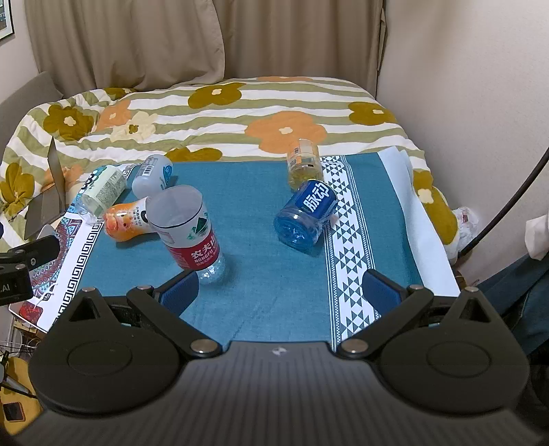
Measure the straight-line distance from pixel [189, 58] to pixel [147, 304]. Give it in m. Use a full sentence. The vector from pixel [189, 58] to pixel [147, 304] has a length of 1.501 m.
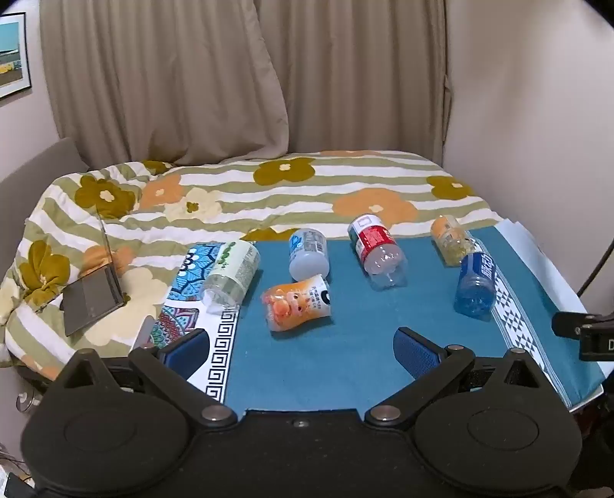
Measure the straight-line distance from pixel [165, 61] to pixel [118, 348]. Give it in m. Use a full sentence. The vector from pixel [165, 61] to pixel [118, 348] has a length of 1.364 m.
